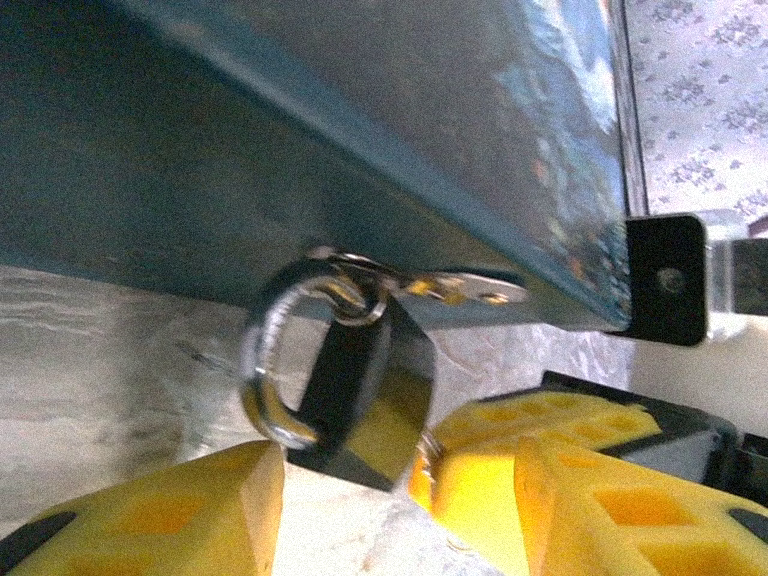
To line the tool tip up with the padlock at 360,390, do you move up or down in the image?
Up in the wrist-cam view.
